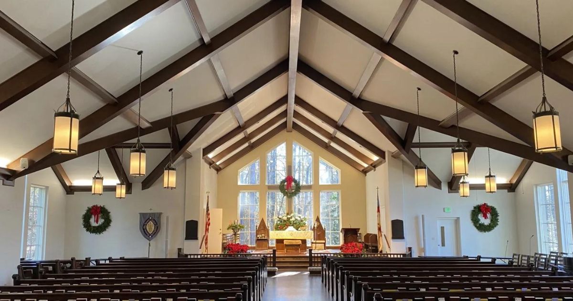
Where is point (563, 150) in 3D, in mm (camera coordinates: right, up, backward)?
(5426, 5, -8398)

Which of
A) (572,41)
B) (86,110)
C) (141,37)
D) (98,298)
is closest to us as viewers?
(98,298)

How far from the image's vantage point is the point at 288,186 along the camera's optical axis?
18.0 meters

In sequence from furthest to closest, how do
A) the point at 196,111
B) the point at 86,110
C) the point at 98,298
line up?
the point at 196,111, the point at 86,110, the point at 98,298

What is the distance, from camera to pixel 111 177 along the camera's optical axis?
547 inches

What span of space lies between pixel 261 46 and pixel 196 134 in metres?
3.81

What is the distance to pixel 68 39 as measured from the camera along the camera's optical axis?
19.1 feet

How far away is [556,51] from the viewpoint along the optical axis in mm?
5668

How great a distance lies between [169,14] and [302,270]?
924 cm

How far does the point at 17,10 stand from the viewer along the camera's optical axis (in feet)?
16.0

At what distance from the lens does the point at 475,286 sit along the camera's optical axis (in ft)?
17.0

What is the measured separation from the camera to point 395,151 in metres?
13.8

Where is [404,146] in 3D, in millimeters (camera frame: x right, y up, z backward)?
(3357, 115, -12188)

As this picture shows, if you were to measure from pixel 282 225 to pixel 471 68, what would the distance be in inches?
427

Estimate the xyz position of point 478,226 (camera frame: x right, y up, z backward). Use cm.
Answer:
(620, -244, -1384)

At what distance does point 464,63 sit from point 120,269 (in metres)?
6.83

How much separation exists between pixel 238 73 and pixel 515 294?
24.2ft

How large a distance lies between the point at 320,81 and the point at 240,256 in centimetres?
541

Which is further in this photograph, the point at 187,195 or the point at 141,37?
the point at 187,195

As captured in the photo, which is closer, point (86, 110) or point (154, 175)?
point (86, 110)

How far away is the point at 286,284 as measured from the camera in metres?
10.5

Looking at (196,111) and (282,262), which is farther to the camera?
(282,262)

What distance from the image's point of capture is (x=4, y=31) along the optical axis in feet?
16.5
